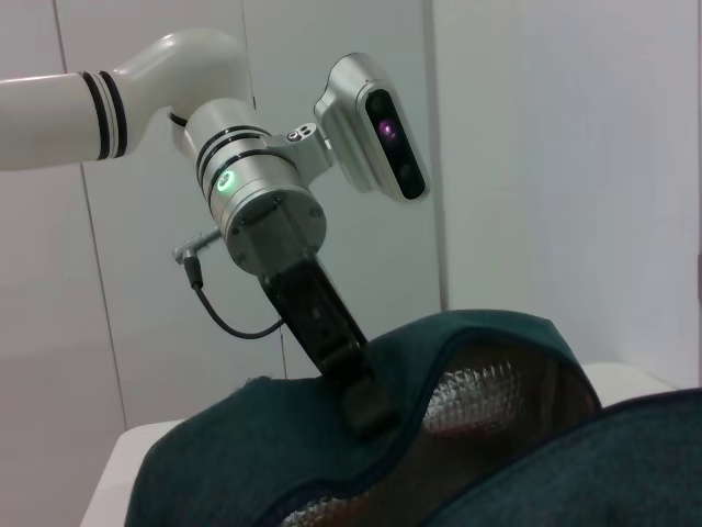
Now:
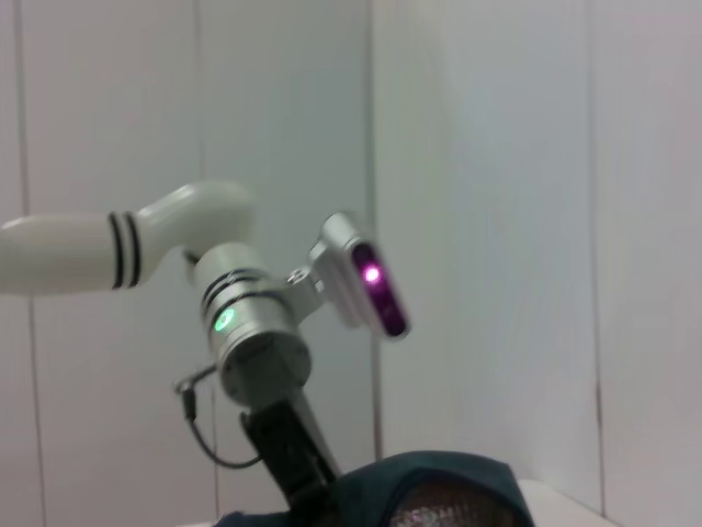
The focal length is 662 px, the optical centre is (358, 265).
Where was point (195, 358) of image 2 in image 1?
hidden
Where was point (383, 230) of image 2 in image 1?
[442, 104]
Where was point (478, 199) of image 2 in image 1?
[550, 52]
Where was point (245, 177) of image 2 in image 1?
[289, 54]
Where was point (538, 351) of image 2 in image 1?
[620, 224]
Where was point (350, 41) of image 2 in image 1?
out of view
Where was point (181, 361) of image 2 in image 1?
hidden
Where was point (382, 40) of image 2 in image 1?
out of view
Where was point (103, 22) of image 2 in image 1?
out of view
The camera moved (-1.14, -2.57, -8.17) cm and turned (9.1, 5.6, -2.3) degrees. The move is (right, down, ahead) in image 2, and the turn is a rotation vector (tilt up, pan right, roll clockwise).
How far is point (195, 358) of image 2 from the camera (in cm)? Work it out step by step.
Same point in image 1: hidden, so can't triangulate
Estimated depth: about 153.0 cm
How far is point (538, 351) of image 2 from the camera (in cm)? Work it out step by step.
Same point in image 1: (620, 224)
Lens distortion: small
Corrected for the turn = (620, 224) rotated by (-9.1, -5.6, 2.3) degrees = (548, 338)
Shift in y = 338 - 351 = -13 px
Pixels from centre = 338 - 265 = 73 px
Depth = (focal length * move down - pixels from centre * move ahead) / shift = (662 * (-2.57) - 73 * (-8.17)) / (-13) = (-1701.34 - (-596.41)) / (-13) = -1104.93 / (-13) = 85.0 cm
